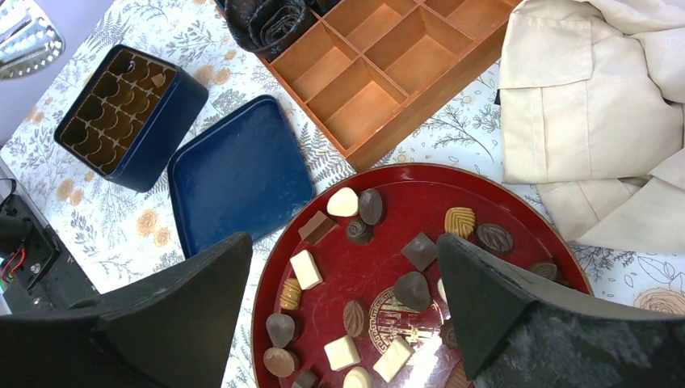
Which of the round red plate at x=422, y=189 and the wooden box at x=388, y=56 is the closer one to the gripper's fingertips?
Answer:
round red plate
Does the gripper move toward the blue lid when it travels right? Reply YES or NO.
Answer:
NO.
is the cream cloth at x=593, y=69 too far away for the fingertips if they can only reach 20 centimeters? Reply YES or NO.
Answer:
YES.
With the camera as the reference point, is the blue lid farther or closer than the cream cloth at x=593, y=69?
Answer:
farther
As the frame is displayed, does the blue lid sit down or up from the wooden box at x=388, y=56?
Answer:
down
